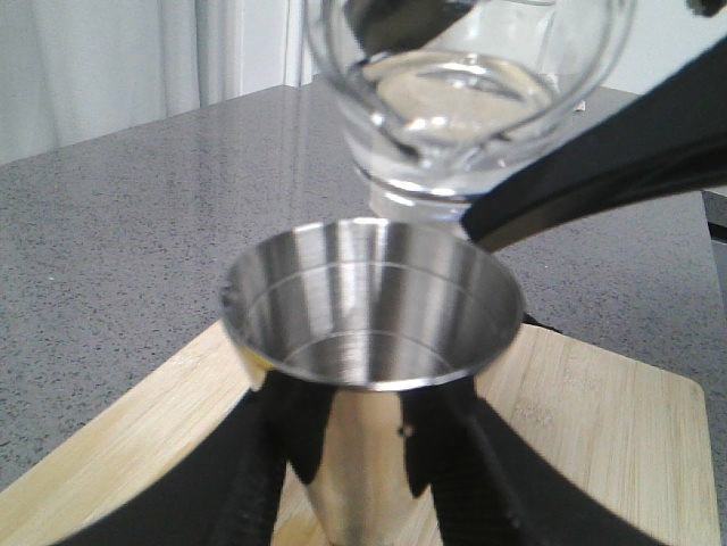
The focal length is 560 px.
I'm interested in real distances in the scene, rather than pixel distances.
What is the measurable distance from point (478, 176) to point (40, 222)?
42.5cm

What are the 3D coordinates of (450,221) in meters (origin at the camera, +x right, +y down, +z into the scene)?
(0.019, -0.006, 0.126)

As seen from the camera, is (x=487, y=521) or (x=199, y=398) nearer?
(x=487, y=521)

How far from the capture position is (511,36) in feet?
0.42

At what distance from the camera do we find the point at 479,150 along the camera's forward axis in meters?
0.12

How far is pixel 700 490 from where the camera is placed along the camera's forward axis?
0.28 metres

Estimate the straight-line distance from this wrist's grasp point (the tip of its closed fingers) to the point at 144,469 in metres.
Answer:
0.17

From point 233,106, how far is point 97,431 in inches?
23.24

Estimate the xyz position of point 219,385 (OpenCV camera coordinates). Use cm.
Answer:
(-7.5, 7.0, 29.2)

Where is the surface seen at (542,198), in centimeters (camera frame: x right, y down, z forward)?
(3.0, -0.9, 9.6)

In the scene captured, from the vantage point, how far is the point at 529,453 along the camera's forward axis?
0.08 metres

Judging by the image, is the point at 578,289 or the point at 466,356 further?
the point at 578,289

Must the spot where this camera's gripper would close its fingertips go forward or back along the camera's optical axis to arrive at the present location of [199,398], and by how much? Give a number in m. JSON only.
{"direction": "forward", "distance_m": 0.166}

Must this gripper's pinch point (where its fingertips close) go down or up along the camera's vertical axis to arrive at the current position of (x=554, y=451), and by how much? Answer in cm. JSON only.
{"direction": "down", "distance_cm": 6.8}

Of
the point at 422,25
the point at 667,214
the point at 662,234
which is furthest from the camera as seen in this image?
the point at 667,214

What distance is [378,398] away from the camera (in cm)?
6.9

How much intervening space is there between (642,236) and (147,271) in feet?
1.55

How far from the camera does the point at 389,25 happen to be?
114mm

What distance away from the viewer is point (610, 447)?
0.960ft

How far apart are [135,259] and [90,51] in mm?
295

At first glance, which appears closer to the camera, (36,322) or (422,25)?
(422,25)

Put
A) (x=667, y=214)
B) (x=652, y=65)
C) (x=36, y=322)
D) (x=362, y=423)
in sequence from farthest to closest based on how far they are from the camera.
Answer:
1. (x=652, y=65)
2. (x=667, y=214)
3. (x=36, y=322)
4. (x=362, y=423)

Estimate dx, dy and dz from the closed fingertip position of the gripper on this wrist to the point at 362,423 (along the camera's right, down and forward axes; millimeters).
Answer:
(0, -10, -43)

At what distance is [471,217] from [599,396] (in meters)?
0.27

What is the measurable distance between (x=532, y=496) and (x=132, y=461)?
0.22 meters

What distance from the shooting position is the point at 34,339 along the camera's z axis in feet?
1.08

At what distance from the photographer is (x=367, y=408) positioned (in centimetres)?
7.1
